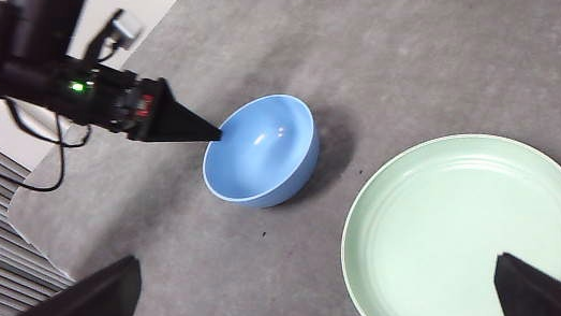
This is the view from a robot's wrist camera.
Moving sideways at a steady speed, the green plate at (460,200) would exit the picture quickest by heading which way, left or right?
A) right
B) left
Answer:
A
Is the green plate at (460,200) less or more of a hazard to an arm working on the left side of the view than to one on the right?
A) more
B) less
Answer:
B
